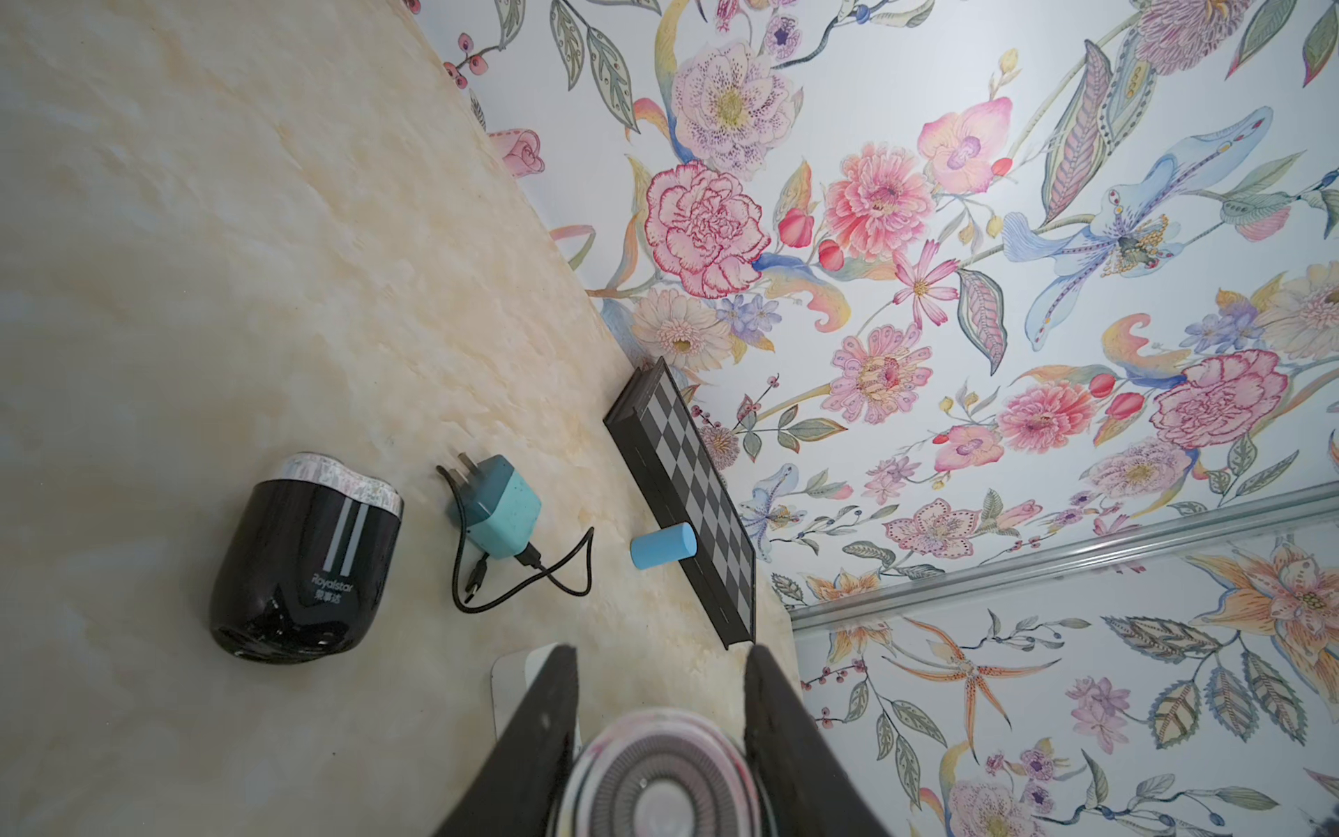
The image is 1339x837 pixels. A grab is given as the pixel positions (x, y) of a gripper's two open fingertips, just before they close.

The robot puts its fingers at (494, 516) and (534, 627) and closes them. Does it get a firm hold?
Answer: No

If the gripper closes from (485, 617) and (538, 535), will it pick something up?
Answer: Yes

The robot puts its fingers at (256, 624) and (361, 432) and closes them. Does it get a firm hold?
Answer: No

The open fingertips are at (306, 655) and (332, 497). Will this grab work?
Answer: No

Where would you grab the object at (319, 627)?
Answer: [[236, 694], [274, 446]]

